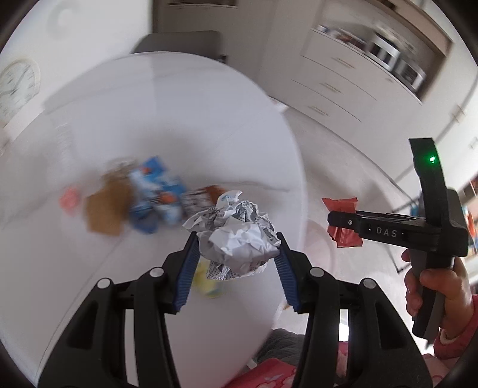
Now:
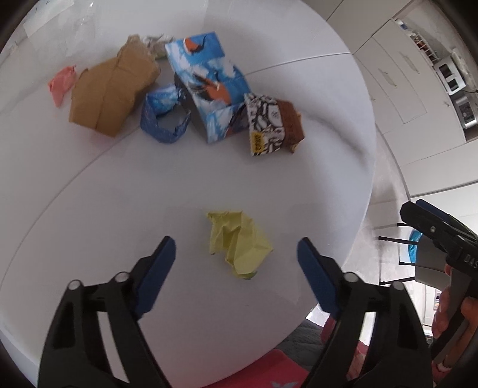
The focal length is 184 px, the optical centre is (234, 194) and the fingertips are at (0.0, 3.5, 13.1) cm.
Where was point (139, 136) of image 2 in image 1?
[133, 232]
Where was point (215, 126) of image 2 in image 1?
[173, 218]
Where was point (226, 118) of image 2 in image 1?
[178, 211]
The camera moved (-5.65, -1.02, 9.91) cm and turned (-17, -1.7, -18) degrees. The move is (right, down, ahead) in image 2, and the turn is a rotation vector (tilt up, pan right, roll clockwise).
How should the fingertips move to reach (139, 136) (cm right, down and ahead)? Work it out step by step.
In image 1: (133, 232)
Lens distortion: too large to triangulate
Depth ≈ 13.9 cm
Right of the camera ≈ -8.2 cm
Down from the camera ≈ -5.0 cm
Offset = (right, down, depth) − fingertips = (-8.2, -5.0, 13.9) − (0.0, 3.5, 13.1) = (-8.2, -8.5, 0.8) cm
Between the fingers? no
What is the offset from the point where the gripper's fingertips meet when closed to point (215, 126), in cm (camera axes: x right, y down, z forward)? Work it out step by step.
In image 1: (173, 218)
Lens distortion: too large to triangulate
Depth ≈ 13.6 cm
Right of the camera ≈ -1.5 cm
Down from the camera ≈ -5.3 cm
Offset = (right, down, depth) − fingertips = (-1.5, -5.3, 13.6) − (0.0, 3.5, 13.1) = (-1.5, -8.8, 0.5) cm
Between the fingers? no
